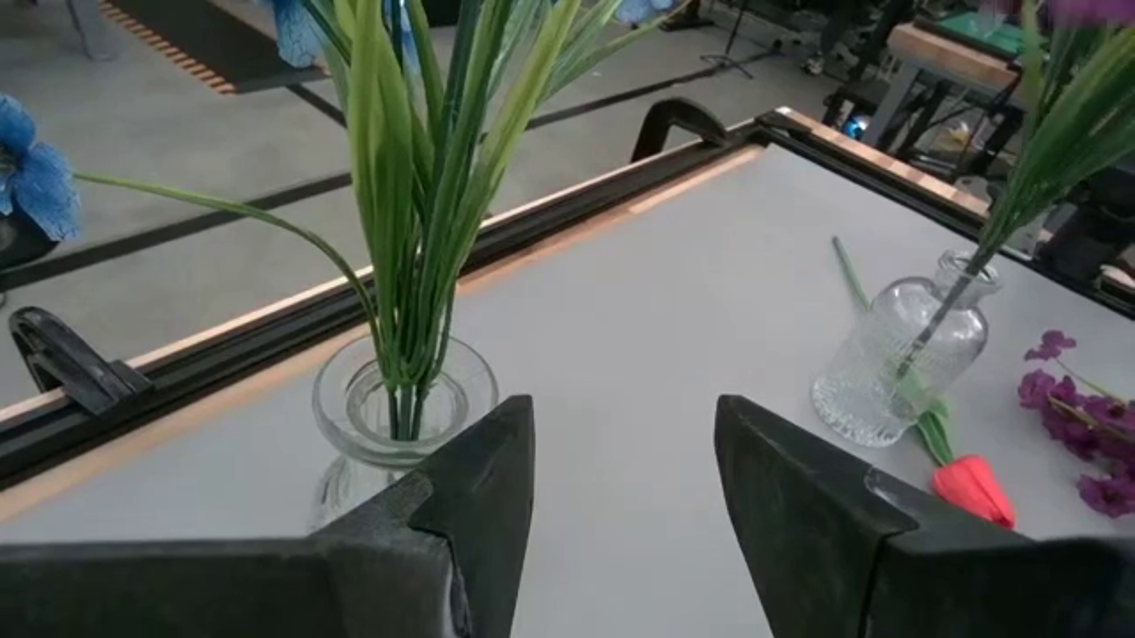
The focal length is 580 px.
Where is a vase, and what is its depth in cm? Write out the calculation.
Location: (896, 364)
Edges: (870, 308), (948, 383)
Apparent size = √((948 - 870)² + (383 - 308)²) = 108 px
Actual size ≈ 5.9 cm
Distance from the camera = focal length · actual size / apparent size = 580 · 5.9 / 108 = 31.7 cm
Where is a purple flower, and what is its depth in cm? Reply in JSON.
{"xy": [1057, 342], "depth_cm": 44.3}
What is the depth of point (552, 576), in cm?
27.5
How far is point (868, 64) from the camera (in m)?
3.440
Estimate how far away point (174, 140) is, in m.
2.049
